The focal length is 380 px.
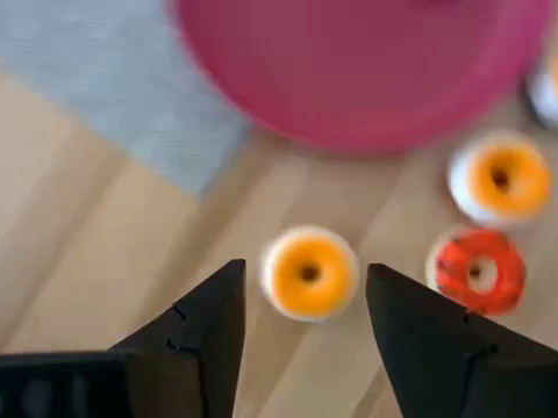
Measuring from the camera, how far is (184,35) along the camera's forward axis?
0.697 feet

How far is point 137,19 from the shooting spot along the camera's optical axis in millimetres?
234

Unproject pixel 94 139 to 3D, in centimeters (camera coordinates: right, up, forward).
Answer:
(-11.6, 4.4, 23.6)

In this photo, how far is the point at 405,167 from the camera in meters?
0.244

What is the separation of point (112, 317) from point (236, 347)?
179 mm

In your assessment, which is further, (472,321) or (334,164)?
(334,164)

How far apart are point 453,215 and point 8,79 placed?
0.296 meters

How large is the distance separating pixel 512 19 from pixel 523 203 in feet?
0.371

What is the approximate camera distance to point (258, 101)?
22.1cm

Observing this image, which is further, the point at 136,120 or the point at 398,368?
the point at 136,120

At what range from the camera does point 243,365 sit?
242 mm

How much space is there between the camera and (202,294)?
81 mm

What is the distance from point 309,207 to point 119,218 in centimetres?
12.1

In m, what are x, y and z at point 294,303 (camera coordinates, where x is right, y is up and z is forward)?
(0.009, -0.056, 0.221)

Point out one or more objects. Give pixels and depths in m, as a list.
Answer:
- tiny orange donut (308, 273): 0.234 m
- red donut (479, 269): 0.233 m

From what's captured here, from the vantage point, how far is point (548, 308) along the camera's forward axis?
0.818 ft

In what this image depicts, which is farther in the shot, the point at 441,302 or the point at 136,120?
the point at 136,120

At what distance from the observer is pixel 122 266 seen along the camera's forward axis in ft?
0.780
